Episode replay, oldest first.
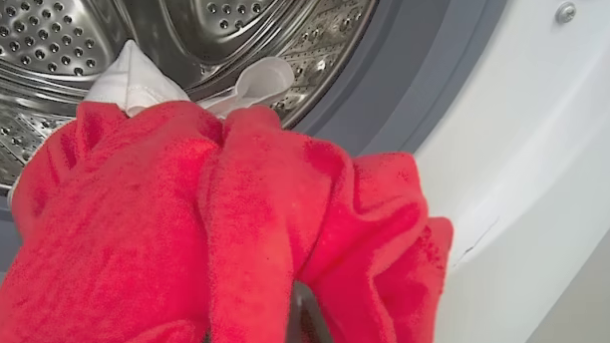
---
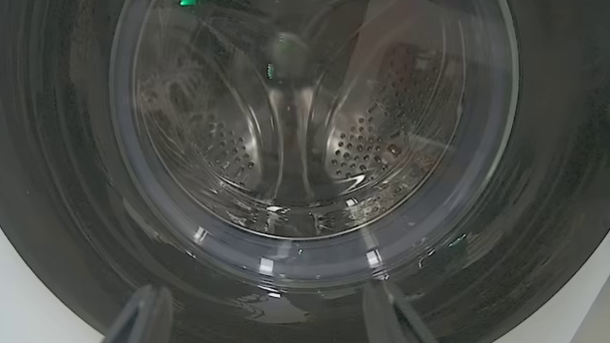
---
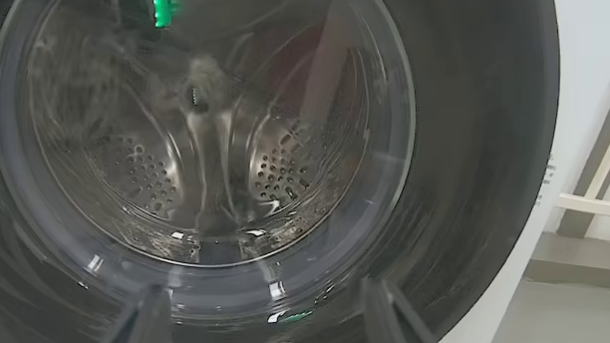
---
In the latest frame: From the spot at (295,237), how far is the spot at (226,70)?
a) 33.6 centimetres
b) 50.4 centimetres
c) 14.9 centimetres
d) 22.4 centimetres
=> c
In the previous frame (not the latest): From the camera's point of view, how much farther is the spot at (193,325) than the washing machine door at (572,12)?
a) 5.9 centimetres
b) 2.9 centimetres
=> a
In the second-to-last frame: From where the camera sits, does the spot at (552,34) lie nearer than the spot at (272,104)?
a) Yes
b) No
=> a
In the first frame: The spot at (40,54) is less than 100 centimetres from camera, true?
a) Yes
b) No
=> a
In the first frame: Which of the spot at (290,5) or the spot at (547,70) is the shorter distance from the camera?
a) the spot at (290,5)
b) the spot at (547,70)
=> b
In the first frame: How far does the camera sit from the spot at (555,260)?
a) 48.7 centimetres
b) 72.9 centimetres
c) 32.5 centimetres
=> c
